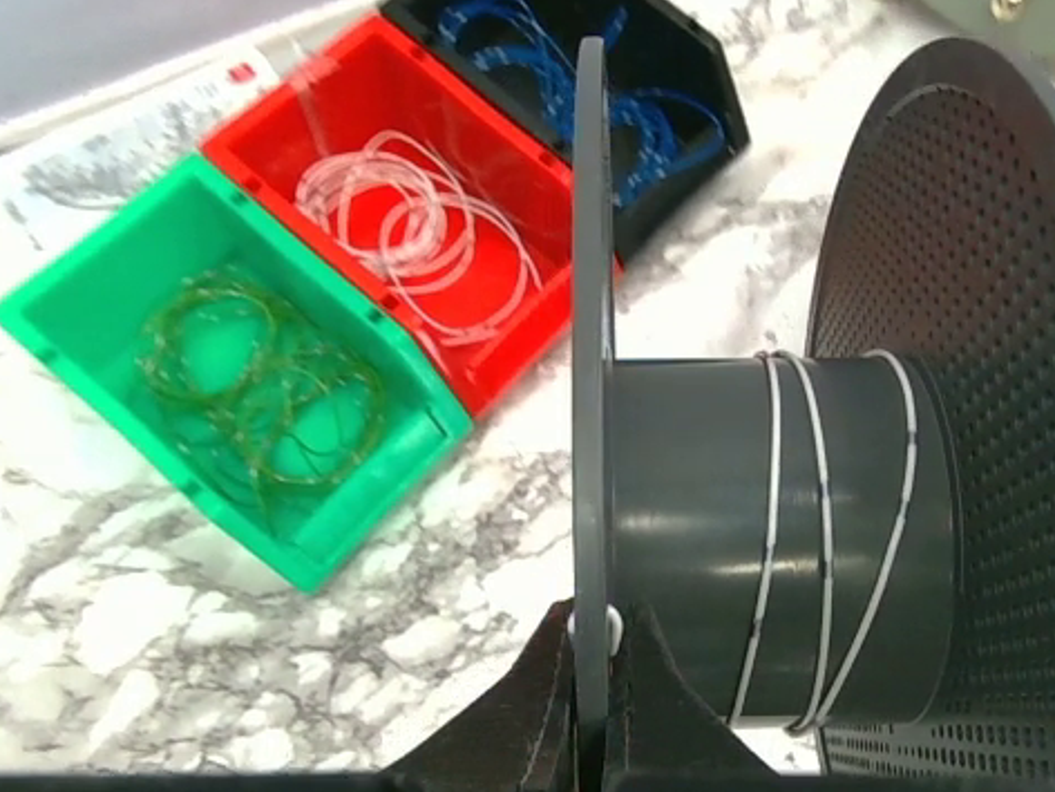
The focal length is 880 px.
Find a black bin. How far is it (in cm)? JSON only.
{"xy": [664, 52], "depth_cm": 50.0}
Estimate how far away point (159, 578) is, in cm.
44.4
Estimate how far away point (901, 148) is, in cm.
17.6
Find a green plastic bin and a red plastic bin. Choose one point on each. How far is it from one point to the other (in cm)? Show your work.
Green plastic bin: at (83, 312), depth ≈ 41.5 cm
Red plastic bin: at (372, 81), depth ≈ 46.7 cm
Difference in the image plane ≈ 18.2 cm
Depth difference = 46.7 - 41.5 = 5.2 cm
Straight-line distance = √(difference in the image plane² + depth difference²) = √(18.2² + 5.2²) = 18.9 cm
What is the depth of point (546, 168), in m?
0.444
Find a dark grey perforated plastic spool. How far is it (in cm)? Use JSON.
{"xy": [977, 260], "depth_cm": 14.8}
